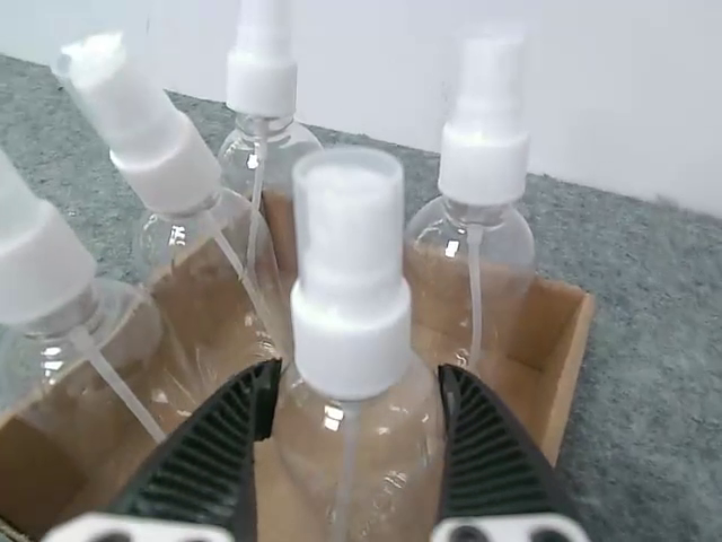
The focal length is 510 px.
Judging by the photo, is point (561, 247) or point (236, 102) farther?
point (561, 247)

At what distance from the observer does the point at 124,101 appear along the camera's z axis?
117 mm

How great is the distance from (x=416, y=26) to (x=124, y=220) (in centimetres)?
20.0

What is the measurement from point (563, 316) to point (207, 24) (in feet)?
0.970

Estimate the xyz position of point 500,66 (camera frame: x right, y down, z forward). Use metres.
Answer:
(0.030, -0.048, 0.119)

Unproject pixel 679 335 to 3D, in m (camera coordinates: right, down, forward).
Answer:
(0.142, 0.029, 0.235)

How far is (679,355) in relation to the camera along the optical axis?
8.96 inches

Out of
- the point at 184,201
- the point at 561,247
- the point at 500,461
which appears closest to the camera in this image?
the point at 500,461

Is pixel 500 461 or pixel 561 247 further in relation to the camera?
pixel 561 247

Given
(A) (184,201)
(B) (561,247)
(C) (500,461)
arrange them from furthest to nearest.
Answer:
(B) (561,247)
(A) (184,201)
(C) (500,461)

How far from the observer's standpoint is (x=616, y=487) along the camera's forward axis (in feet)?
0.621

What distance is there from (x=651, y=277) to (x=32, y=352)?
0.262 metres

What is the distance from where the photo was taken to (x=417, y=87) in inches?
12.27

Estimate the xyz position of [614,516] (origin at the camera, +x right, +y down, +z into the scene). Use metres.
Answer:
(0.087, 0.088, 0.183)

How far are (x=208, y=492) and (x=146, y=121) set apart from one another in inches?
3.39

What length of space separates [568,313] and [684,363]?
0.076 m

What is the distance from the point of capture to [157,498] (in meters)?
0.083

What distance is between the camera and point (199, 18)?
1.111ft

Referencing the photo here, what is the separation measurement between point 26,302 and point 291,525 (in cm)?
11.8

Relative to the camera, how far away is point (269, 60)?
15.4 cm

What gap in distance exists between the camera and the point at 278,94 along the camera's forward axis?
161mm

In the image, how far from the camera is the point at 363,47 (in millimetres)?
308

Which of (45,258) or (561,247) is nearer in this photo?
(45,258)
